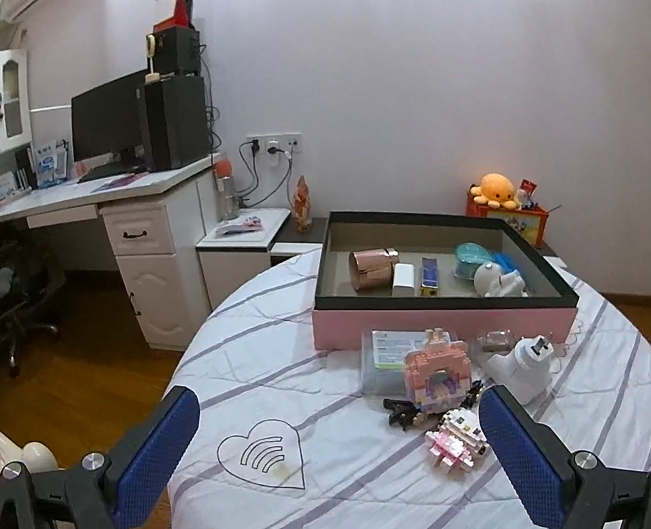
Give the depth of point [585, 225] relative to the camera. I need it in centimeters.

about 138 cm

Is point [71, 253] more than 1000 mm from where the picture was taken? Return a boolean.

true

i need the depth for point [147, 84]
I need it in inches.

about 40 in

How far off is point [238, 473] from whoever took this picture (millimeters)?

about 203 mm

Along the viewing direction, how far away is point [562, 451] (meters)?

about 0.06 m

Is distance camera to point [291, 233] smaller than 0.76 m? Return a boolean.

false

